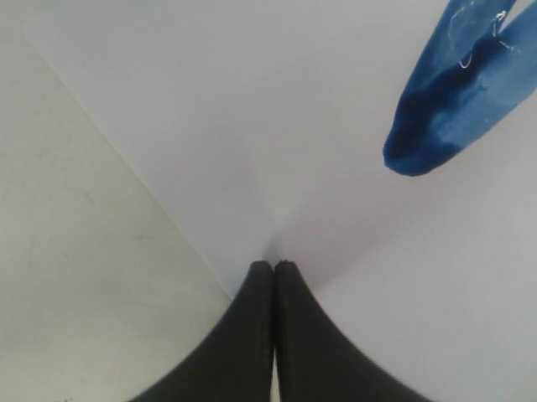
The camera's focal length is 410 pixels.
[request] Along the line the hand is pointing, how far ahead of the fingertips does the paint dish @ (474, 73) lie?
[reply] 2.1 inches
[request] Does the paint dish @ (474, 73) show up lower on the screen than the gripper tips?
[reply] no
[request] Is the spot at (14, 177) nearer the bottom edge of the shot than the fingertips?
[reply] no
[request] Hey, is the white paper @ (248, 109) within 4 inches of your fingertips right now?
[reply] yes
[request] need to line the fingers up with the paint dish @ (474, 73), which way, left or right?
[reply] right
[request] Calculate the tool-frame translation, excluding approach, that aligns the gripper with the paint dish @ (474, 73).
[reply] 2.9 inches to the right, 2.2 inches up
